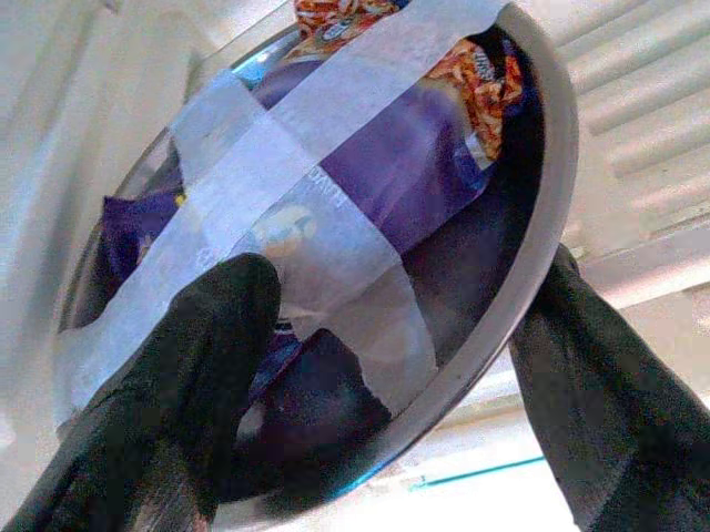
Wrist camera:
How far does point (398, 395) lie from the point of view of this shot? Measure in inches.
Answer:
3.7 in
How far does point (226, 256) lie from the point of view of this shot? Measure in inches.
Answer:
4.1 in
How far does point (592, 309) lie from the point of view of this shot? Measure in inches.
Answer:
2.7 in
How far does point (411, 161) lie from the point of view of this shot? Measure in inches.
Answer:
4.1 in
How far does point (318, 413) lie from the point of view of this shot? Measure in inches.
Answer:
4.0 in
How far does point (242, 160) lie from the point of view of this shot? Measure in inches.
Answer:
4.6 in
